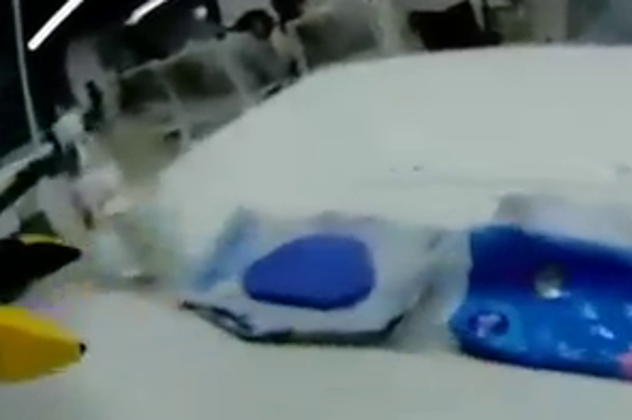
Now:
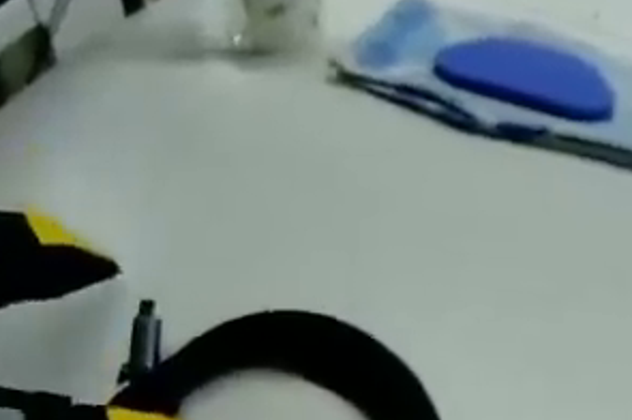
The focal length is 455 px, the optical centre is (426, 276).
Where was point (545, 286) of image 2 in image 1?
out of view
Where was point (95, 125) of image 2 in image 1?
hidden
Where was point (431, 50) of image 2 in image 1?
[245, 265]
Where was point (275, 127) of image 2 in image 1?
[141, 353]
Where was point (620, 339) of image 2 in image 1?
out of view
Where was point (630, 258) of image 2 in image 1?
out of view
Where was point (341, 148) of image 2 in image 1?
[171, 369]
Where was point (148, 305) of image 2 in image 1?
out of view
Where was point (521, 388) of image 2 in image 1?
out of view
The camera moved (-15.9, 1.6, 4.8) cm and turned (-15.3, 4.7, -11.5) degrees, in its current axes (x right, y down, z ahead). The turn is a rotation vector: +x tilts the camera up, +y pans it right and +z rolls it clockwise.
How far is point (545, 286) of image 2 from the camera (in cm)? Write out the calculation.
In image 1: out of view, so can't triangulate
Depth by eye ≈ 16.5 cm
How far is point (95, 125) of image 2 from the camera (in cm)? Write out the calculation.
In image 1: hidden, so can't triangulate
Depth by eye ≈ 24.3 cm
